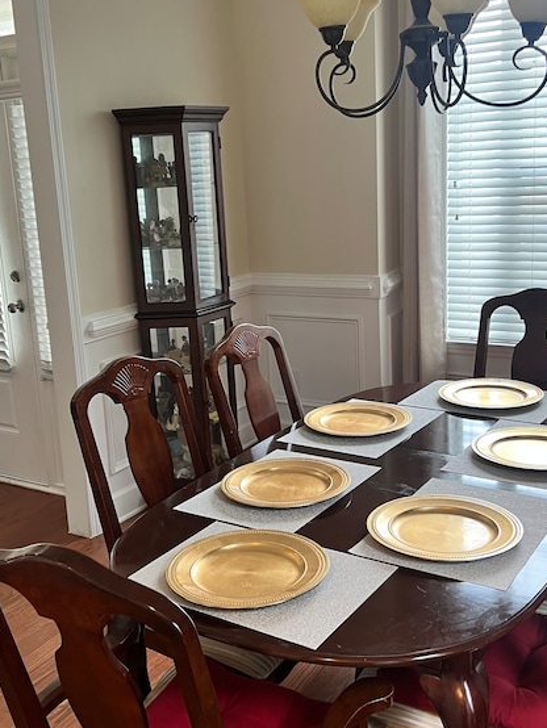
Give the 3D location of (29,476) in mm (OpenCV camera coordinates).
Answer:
(-1238, 569, 4118)

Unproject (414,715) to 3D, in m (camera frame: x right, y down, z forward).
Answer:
(0.28, 0.70, 1.67)

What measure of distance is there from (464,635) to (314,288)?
9.35 feet

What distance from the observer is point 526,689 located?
165 cm

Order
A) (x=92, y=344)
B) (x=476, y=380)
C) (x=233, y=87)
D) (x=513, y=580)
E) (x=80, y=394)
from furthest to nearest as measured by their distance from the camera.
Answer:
(x=233, y=87) → (x=92, y=344) → (x=476, y=380) → (x=80, y=394) → (x=513, y=580)

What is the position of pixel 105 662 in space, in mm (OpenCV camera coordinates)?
(-244, 433, 1193)

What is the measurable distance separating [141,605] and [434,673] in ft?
2.27

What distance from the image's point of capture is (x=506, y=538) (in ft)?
5.60

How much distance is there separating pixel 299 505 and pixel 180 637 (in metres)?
0.83

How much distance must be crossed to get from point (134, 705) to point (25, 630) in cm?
182

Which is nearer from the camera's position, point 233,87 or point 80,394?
point 80,394

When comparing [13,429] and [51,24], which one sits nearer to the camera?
[51,24]

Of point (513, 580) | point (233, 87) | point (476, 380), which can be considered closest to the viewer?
point (513, 580)

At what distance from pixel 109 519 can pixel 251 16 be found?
2903 millimetres

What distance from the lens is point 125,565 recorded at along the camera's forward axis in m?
1.71

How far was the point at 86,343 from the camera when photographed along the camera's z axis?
3.38m

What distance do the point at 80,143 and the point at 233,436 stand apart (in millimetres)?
1499

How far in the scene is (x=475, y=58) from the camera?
3.82m

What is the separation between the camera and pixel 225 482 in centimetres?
204

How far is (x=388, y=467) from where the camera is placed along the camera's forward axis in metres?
2.15

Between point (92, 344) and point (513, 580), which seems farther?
point (92, 344)

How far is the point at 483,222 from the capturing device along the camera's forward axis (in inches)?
157

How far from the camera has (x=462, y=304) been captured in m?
4.11
